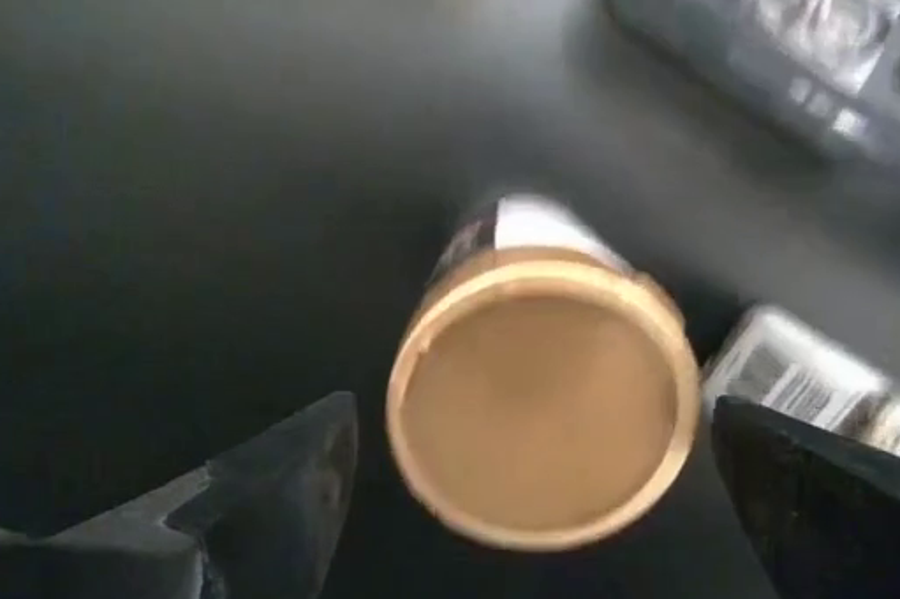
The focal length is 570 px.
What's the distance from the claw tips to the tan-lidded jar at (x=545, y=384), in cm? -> 0.6 cm
